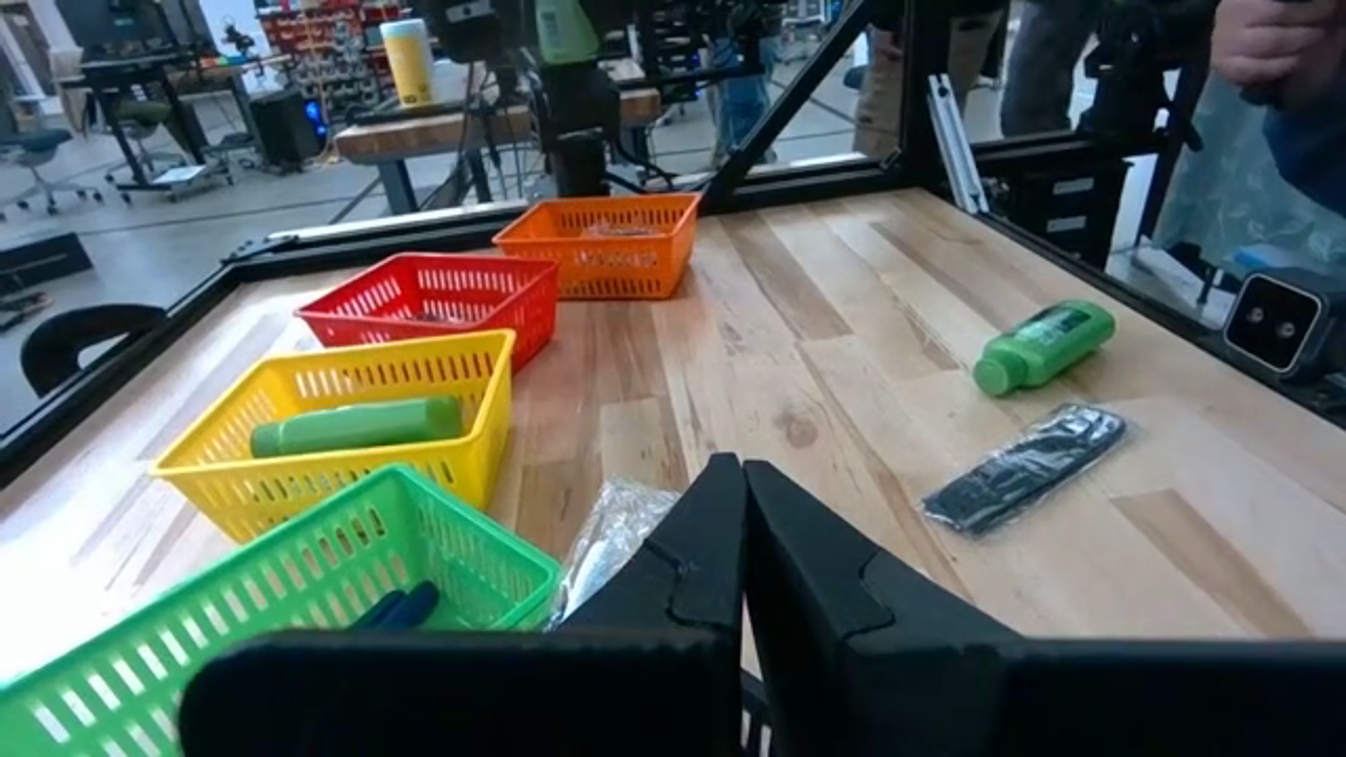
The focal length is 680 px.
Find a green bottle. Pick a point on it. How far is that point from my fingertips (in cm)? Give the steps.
Where the fingertips would meet: pixel (741, 505), depth ~ 11.0 cm
Green bottle: pixel (1031, 354), depth ~ 43.0 cm
Ahead = object depth - fingertip depth = 43.0 - 11.0 = 32.0 cm
Right of the fingertips ~ 21.4 cm
Down from the fingertips ~ -4.0 cm
Straight-line distance = sqrt(ahead**2 + right**2 + down**2) = sqrt(32.0**2 + 21.4**2 + (-4.0)**2) = 38.7 cm
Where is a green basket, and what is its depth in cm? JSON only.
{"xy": [390, 537], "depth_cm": 32.7}
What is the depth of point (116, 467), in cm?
49.7
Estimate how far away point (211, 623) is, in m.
0.284
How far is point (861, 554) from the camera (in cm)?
7.2
